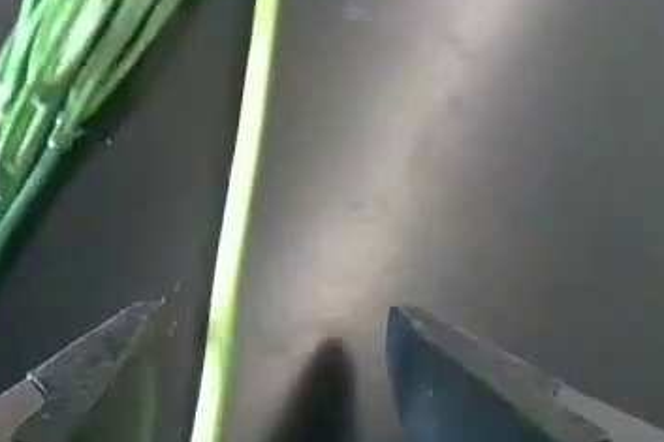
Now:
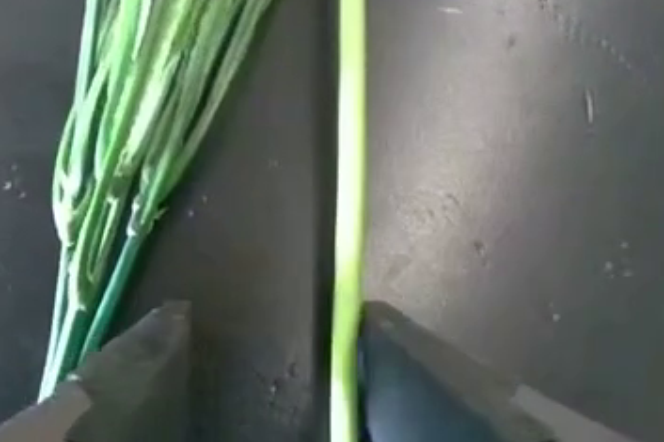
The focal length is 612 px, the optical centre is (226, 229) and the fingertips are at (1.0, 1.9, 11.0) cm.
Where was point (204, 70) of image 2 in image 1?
[135, 15]
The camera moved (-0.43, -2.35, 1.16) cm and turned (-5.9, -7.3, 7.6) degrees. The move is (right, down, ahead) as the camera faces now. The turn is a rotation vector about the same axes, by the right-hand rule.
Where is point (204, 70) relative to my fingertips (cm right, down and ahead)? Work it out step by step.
In image 1: (135, 15)
Lens distortion: small
With the camera's turn undone = (135, 15) rotated by (5.9, 7.3, -7.6) degrees = (179, -46)
Disparity in y = -46 - 70 = -116 px
Pixels from centre = -46 - 229 = -275 px
Depth = (focal length * move down - pixels from centre * move ahead) / disparity = (612 * (-2.35) - (-275) * 1.16) / (-116) = (-1438.2 - (-319)) / (-116) = -1119.2 / (-116) = 9.6 cm
Right of the camera = (x - centre x) * depth / focal length = (204 - 226) * 9.6 / 612 = -0.3 cm
Down from the camera = (y - centre y) * depth / focal length = (70 - 229) * 9.6 / 612 = -2.5 cm
From the fingertips = (right, down, depth) - fingertips = (-0.3, -2.5, 9.6) - (1.0, 1.9, 11.0) = (-1.3, -4.4, -1.4) cm
Between the fingers? no
